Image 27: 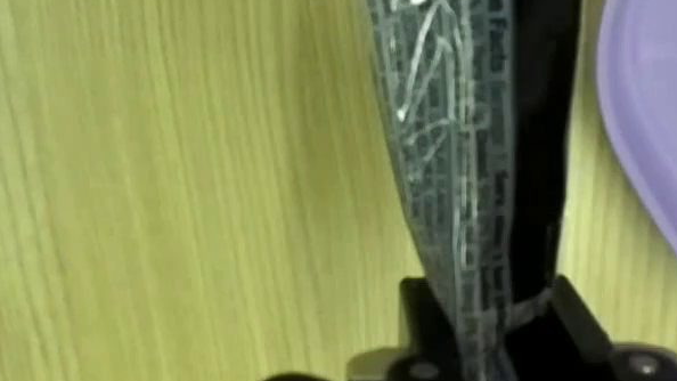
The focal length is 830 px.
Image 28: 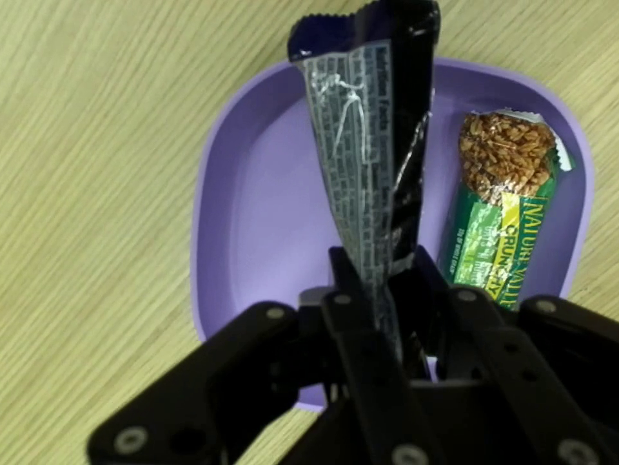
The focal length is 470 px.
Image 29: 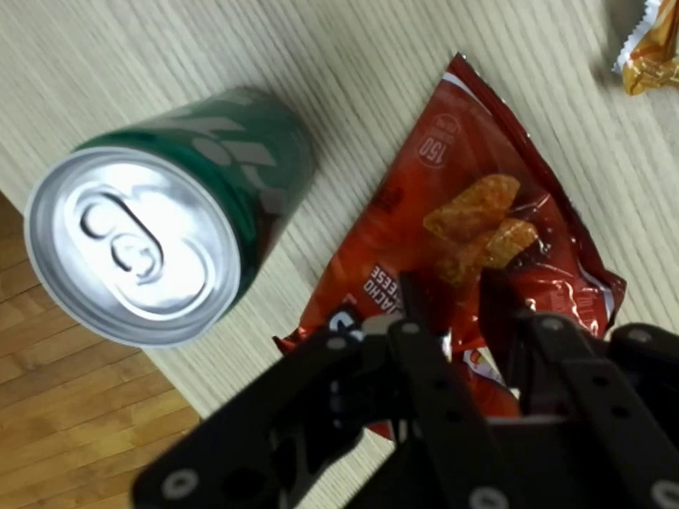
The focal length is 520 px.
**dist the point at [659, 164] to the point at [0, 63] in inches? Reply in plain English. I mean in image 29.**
Just about 10.8 inches.

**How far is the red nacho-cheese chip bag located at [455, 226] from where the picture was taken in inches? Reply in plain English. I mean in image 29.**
6.9 inches, roughly.

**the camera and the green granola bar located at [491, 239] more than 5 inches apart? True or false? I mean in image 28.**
true

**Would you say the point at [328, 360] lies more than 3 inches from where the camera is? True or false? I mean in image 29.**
true

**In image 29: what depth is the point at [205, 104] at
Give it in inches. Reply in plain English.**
Close to 6.7 inches.

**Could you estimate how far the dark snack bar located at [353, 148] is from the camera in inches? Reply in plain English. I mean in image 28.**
5.4 inches.

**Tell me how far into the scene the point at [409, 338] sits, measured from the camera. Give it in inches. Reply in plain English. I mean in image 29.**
4.6 inches or so.

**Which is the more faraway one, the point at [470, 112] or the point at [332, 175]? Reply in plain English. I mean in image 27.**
Looks like the point at [332, 175].

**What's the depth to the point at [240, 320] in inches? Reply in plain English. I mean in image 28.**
About 4.6 inches from the camera.

